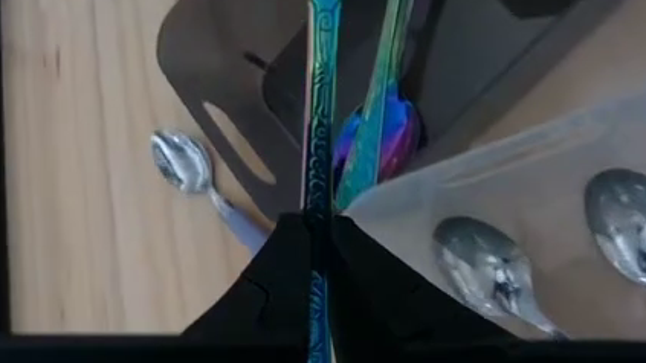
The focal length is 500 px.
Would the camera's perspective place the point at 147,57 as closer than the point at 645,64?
No

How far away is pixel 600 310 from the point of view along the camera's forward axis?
0.692 feet

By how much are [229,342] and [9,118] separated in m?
0.48

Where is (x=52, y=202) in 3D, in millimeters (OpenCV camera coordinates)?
(-216, 17, 378)

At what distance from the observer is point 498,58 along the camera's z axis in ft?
0.79

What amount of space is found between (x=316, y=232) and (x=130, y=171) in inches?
11.00

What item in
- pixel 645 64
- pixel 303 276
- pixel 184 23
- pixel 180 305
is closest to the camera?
pixel 303 276

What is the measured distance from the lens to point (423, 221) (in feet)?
0.80

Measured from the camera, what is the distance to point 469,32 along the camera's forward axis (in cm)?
24.8

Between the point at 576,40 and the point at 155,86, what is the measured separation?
261 millimetres

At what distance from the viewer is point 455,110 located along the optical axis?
0.25 m

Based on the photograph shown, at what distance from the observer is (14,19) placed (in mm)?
441

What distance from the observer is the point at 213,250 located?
301 millimetres

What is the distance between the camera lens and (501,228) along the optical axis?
0.754 feet

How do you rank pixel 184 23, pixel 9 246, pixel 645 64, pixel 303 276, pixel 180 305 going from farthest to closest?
pixel 9 246 > pixel 184 23 > pixel 180 305 > pixel 645 64 > pixel 303 276

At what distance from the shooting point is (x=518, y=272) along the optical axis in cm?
22.3

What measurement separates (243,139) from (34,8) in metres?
0.29

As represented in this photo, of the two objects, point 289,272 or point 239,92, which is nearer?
point 289,272

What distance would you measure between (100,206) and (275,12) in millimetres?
189

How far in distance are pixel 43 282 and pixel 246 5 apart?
262 millimetres

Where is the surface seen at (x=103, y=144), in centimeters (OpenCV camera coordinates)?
(-16.6, -2.8, 36.0)

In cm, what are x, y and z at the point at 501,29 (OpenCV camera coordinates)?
(8.5, -7.3, 24.2)

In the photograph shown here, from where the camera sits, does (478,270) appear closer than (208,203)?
Yes
